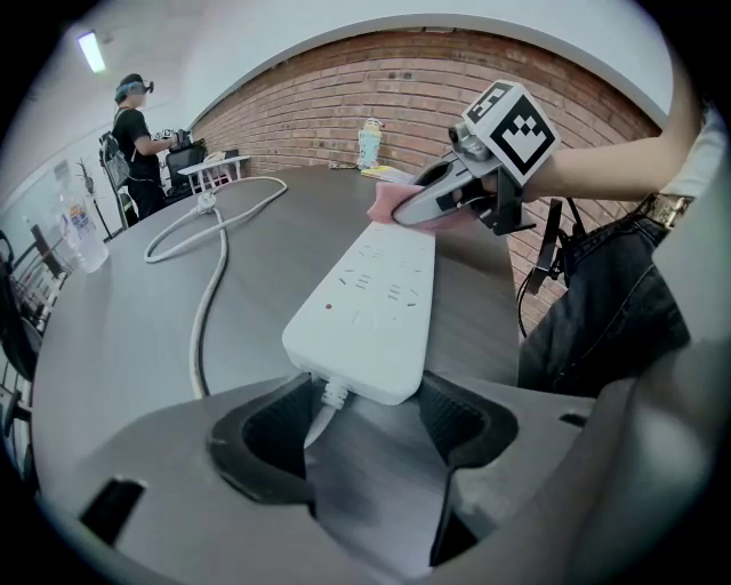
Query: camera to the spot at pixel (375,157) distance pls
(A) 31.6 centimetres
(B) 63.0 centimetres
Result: B
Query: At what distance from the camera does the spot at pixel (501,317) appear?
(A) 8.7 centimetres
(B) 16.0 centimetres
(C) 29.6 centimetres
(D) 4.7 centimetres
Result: B
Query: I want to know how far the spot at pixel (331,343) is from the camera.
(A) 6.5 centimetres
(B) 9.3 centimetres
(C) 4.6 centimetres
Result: B
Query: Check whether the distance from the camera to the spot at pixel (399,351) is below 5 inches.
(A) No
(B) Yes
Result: B
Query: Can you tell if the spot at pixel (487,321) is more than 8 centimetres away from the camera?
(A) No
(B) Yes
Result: B
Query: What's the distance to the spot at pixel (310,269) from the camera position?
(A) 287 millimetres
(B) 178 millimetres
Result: B
